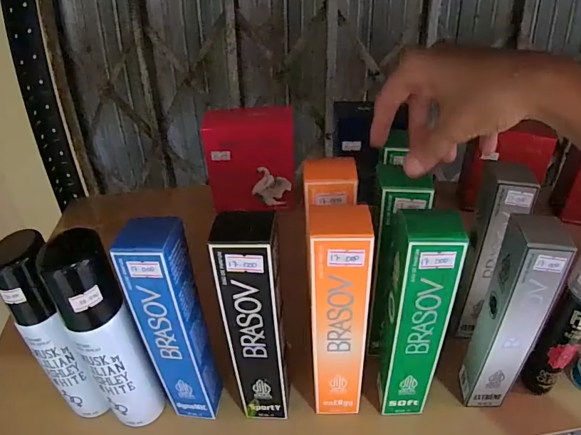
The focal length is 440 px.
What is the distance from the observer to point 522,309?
256mm

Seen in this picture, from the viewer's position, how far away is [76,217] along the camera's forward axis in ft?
1.98

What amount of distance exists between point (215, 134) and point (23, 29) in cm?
29.9

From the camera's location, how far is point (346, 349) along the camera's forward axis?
28.7cm

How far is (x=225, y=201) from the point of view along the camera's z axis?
0.54 m

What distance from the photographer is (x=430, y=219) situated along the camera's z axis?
0.781 feet

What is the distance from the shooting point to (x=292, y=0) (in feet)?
2.35

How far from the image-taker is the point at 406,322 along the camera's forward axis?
267 mm

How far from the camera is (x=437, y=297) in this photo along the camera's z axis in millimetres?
254

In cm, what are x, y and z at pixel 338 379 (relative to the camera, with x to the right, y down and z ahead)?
(3.5, 11.8, 30.4)

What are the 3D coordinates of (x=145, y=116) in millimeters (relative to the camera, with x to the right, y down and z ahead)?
(-257, -187, 740)

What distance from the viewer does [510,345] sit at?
276 mm

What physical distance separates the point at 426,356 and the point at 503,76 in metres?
0.20

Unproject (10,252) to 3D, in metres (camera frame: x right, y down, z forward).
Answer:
(-0.186, 0.013, 0.249)

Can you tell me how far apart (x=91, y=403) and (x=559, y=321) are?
39.6cm
